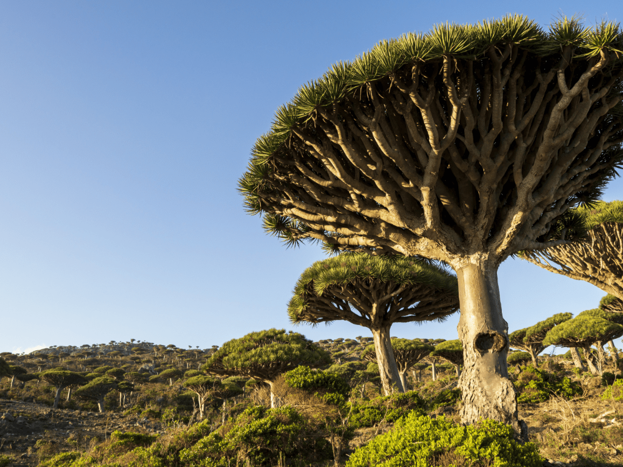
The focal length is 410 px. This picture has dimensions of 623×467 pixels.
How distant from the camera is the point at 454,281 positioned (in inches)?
555

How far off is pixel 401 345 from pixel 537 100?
21.0m

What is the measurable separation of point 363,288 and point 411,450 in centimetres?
906

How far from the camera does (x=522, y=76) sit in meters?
6.52

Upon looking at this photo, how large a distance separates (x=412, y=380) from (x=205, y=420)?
85.3 feet

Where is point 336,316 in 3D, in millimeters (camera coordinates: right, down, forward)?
(919, 3016, 15118)

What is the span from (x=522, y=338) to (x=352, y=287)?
26.1m

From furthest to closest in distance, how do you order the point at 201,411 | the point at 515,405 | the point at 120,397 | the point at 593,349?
1. the point at 120,397
2. the point at 593,349
3. the point at 201,411
4. the point at 515,405

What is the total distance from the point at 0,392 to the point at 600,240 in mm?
42632

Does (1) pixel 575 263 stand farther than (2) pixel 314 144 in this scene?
Yes

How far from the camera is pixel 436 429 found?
5.02 metres

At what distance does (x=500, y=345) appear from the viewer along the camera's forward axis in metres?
6.22

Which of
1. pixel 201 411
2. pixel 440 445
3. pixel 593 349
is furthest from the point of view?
pixel 593 349

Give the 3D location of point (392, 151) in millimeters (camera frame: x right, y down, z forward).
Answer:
(1288, -1294, 6439)

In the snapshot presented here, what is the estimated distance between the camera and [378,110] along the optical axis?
638cm

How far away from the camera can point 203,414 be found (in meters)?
25.8

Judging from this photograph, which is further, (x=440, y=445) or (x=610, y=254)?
(x=610, y=254)

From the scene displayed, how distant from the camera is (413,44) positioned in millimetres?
5947

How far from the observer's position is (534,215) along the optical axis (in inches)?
278

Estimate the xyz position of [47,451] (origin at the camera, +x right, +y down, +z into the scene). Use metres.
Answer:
(-10.72, 8.86, 17.01)

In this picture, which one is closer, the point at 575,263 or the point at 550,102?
the point at 550,102

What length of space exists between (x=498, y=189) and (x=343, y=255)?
25.6ft

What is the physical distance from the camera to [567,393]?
550 inches
